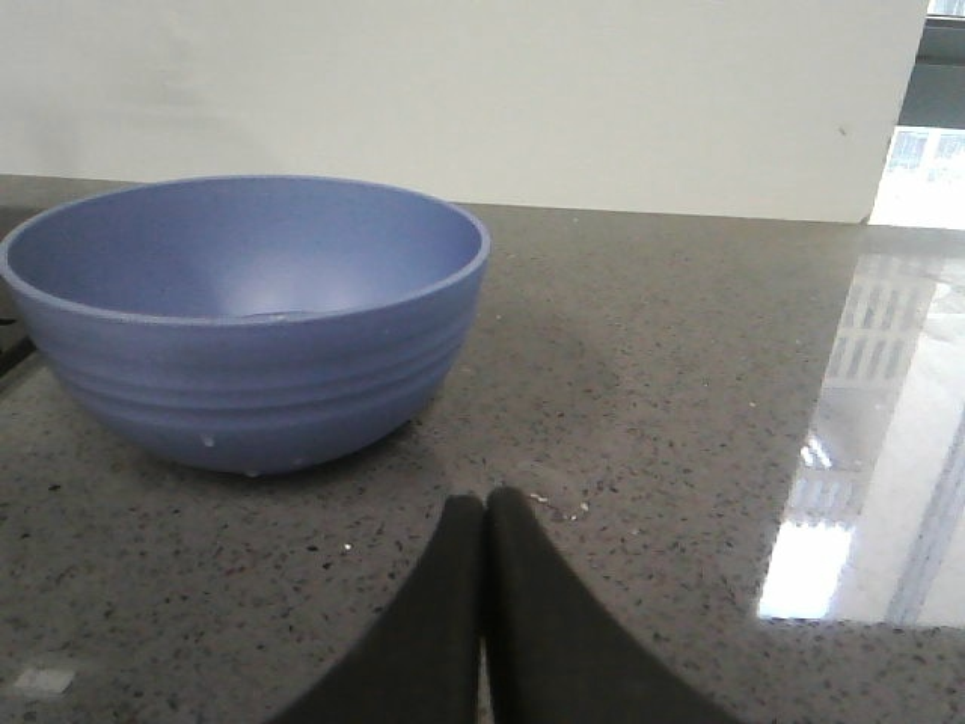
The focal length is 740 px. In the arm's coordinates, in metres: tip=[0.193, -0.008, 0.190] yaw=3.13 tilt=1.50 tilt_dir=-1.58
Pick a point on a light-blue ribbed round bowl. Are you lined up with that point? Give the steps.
Light-blue ribbed round bowl: pixel (252, 325)
Spot straight below the gripper: below the image
Gap right in the image ≈ -0.057 m
Gap up in the image ≈ 0.072 m
Image right, in the arm's axes = (cos(yaw), sin(yaw)) = (cos(3.13), sin(3.13)) = (-1.000, 0.012)
Image up, in the arm's axes = (-sin(yaw), cos(yaw)) = (-0.012, -1.000)
Move = gap right × image right + gap up × image up = -0.057 × (-1.000, 0.012) + 0.072 × (-0.012, -1.000) = (0.056, -0.073) m
Goal = tip + move = (0.193, -0.008) + (0.056, -0.073) = (0.249, -0.081) m
Length of the move = √(0.056² + (-0.073)²) = 0.092 m
Lined up (within 0.02 m)? 0.092 ≥ 0.02, so no
